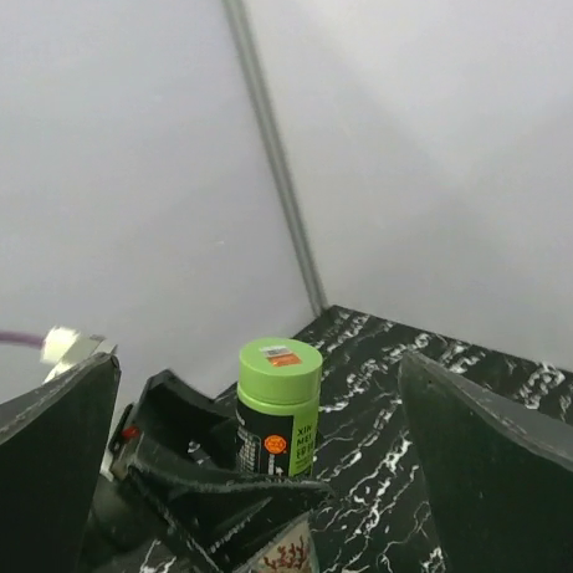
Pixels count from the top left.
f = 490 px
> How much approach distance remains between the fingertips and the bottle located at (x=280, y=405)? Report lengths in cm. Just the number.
3.8
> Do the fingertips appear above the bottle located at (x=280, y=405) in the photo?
yes
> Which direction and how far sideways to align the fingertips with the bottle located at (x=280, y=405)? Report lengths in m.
0.011 right
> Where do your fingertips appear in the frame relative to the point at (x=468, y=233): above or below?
below
